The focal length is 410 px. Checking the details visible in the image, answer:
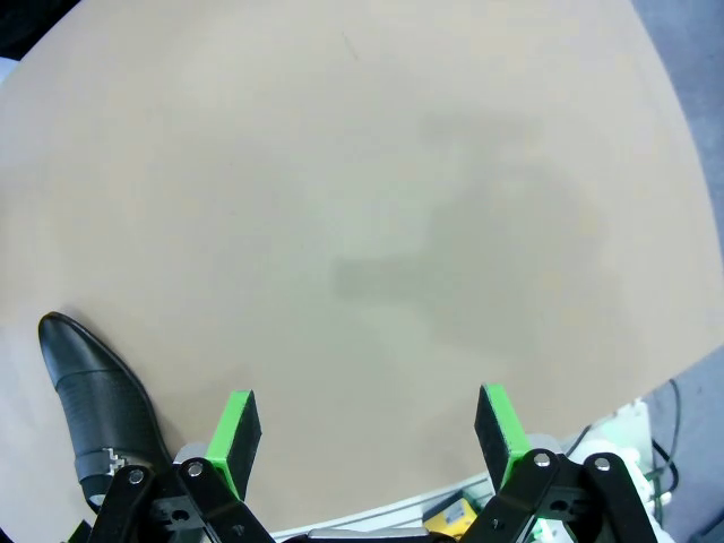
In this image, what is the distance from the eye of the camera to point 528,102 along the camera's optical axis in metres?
0.276

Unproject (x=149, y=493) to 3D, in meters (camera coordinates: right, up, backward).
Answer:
(-0.051, -0.052, -0.081)

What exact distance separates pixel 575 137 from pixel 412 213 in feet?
0.475

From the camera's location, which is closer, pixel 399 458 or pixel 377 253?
pixel 377 253

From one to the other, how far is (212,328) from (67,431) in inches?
10.50

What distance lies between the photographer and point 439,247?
30.4 centimetres

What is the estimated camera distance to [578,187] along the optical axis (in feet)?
0.938

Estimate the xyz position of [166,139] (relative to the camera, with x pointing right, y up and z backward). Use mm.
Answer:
(-162, 116, -301)

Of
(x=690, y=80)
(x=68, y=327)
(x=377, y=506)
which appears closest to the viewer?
(x=68, y=327)

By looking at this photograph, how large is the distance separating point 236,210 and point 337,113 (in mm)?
108

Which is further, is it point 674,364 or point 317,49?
point 674,364

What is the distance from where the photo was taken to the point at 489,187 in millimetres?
292

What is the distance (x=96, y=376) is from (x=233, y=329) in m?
0.141

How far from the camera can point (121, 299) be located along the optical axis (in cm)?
33.2

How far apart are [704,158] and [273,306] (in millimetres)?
1556

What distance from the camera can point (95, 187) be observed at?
0.313m

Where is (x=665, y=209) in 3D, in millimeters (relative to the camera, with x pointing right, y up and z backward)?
(261, 60, -282)

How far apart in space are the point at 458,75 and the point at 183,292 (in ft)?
0.921

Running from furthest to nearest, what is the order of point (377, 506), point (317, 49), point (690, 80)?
1. point (690, 80)
2. point (377, 506)
3. point (317, 49)

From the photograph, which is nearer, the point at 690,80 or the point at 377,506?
the point at 377,506

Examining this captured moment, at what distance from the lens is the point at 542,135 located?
28.0 cm

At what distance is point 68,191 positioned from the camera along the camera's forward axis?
1.036 feet

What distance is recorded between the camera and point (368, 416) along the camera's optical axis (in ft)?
1.104
